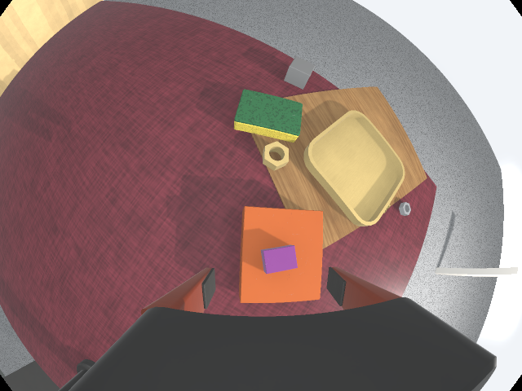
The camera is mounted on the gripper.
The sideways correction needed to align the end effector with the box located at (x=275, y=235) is 1.2 cm right.
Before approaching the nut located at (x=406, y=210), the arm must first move 31.2 cm right and 2.6 cm up.
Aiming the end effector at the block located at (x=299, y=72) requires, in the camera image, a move up.
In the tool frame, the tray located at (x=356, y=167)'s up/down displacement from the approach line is 11.2 cm up.
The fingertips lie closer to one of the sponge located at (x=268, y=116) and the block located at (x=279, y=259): the block.
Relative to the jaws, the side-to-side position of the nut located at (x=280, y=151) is 2.6 cm right.
